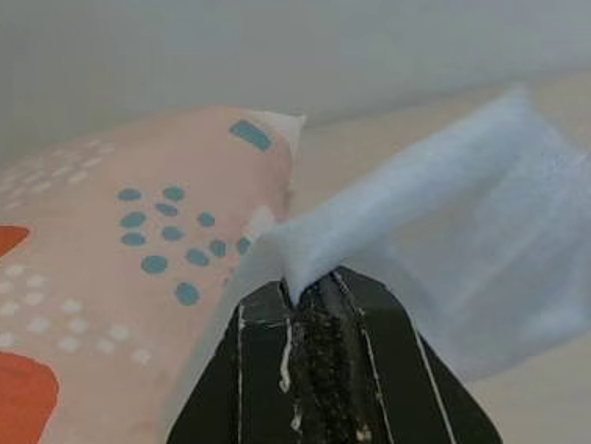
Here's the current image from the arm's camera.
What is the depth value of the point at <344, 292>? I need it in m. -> 0.092 m.
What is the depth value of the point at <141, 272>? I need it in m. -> 0.320 m.
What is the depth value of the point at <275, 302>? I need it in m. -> 0.092 m.
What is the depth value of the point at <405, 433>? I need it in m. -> 0.065 m.
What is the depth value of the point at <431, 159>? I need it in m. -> 0.105 m.
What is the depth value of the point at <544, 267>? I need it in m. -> 0.127 m.
